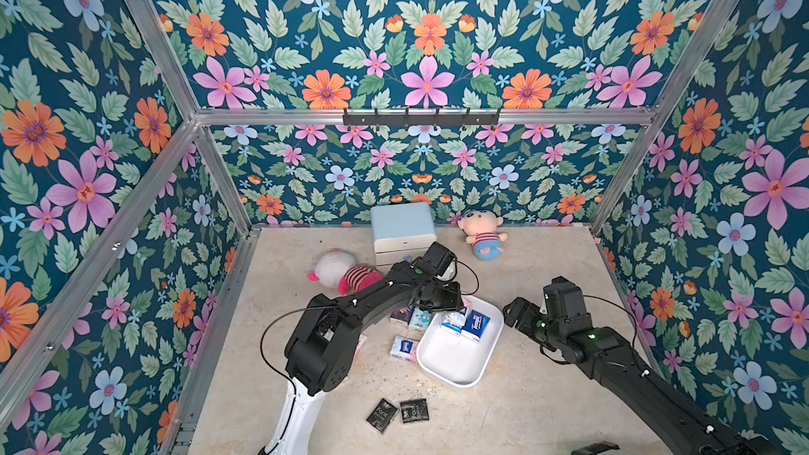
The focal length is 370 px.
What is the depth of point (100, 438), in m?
0.69
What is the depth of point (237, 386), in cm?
90.1
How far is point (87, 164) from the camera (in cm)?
66.2
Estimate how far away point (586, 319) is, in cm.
64.5
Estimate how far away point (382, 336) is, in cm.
96.5
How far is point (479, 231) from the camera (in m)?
1.13
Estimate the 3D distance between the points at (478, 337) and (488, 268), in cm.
25.3
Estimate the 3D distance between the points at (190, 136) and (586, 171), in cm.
111.0
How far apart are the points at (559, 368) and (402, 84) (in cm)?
81.0
